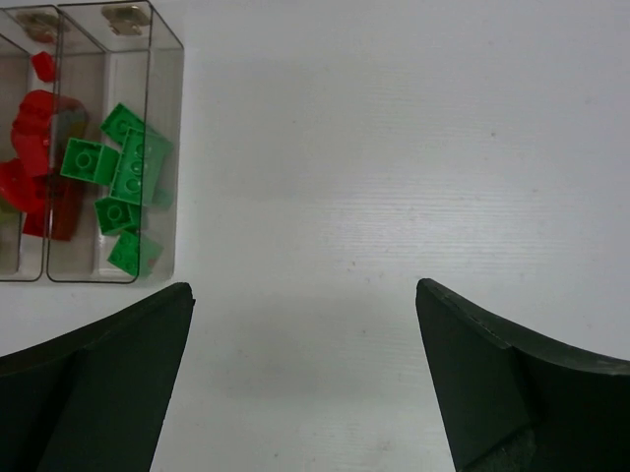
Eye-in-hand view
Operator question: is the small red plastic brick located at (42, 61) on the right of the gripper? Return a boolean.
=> false
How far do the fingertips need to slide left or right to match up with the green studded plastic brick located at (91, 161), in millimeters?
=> Best guess: 177 mm to the left.
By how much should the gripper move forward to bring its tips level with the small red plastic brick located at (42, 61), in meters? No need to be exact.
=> 0.29 m along the approach axis.
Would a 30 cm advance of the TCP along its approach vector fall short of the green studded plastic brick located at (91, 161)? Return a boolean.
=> false
